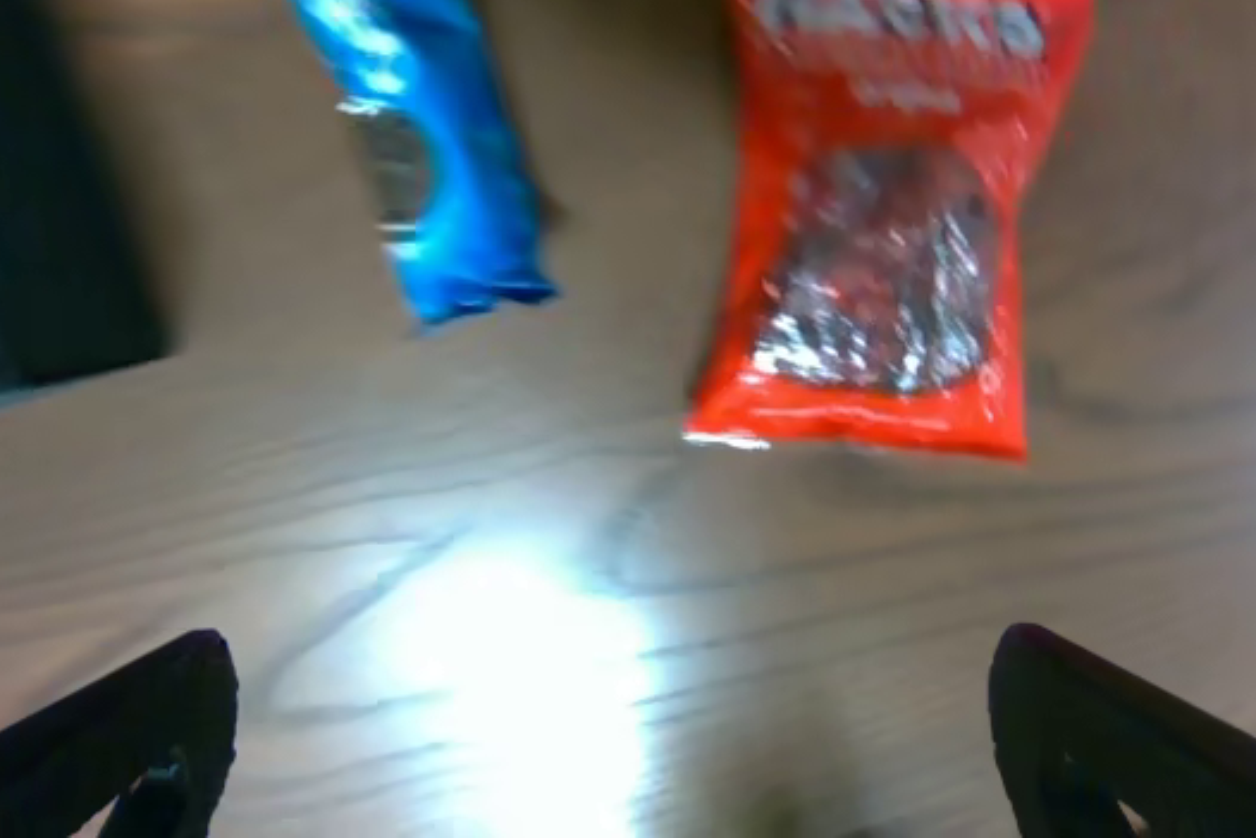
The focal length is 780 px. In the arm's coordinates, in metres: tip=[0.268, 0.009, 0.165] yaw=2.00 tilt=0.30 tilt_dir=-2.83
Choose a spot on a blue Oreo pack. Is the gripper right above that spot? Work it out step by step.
Blue Oreo pack: pixel (397, 34)
Going straight down, the gripper lands at: (582, 438)
Gap right in the image ≈ -0.051 m
Gap up in the image ≈ 0.119 m
Image right, in the arm's axes = (cos(yaw), sin(yaw)) = (cos(2.00), sin(2.00)) = (-0.416, 0.909)
Image up, in the arm's axes = (-sin(yaw), cos(yaw)) = (-0.909, -0.416)
Move = gap right × image right + gap up × image up = -0.051 × (-0.416, 0.909) + 0.119 × (-0.909, -0.416) = (-0.087, -0.096) m
New position = tip + move = (0.268, 0.009) + (-0.087, -0.096) = (0.181, -0.087) m
Distance to move = √((-0.087)² + (-0.096)²) = 0.130 m
Lined up (within 0.02 m)? 0.130 ≥ 0.02, so no
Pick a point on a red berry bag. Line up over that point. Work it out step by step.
Red berry bag: pixel (906, 75)
Going straight down, the gripper lands at: (582, 438)
Gap right in the image ≈ 0.093 m
Gap up in the image ≈ 0.115 m
Image right, in the arm's axes = (cos(yaw), sin(yaw)) = (cos(2.00), sin(2.00)) = (-0.416, 0.909)
Image up, in the arm's axes = (-sin(yaw), cos(yaw)) = (-0.909, -0.416)
Move = gap right × image right + gap up × image up = 0.093 × (-0.416, 0.909) + 0.115 × (-0.909, -0.416) = (-0.143, 0.037) m
New position = tip + move = (0.268, 0.009) + (-0.143, 0.037) = (0.125, 0.046) m
Distance to move = √((-0.143)² + 0.037²) = 0.148 m
Lined up before moving (within 0.02 m)? 0.148 ≥ 0.02, so no
